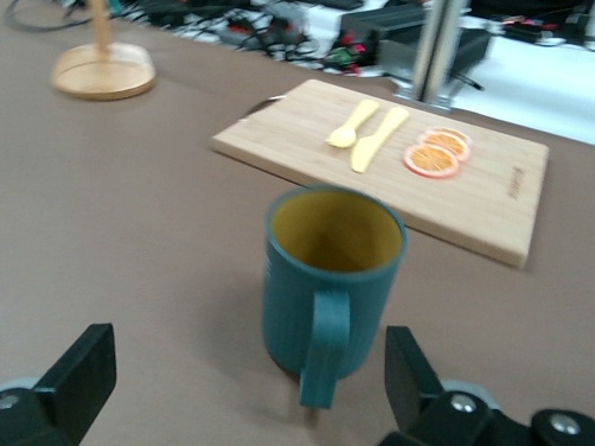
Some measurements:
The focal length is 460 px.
To fit around the cup located at (333, 281), the fingers should spread seventy-one millimetres.
In real life, the cup located at (333, 281) is about one hundred twenty millimetres long.
The cup located at (333, 281) has a depth from the camera of two hundred thirty-two millimetres.
